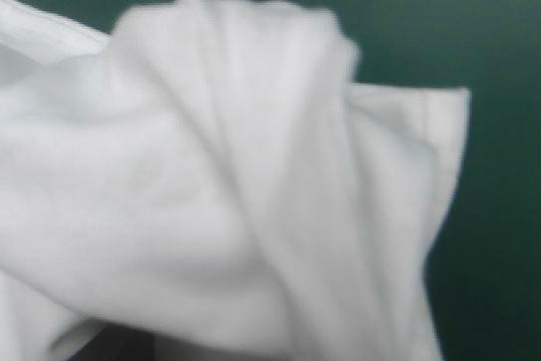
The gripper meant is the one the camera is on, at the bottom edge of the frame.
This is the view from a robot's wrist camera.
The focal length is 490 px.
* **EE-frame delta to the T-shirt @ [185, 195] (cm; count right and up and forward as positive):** [-1.4, 4.1, -0.5]
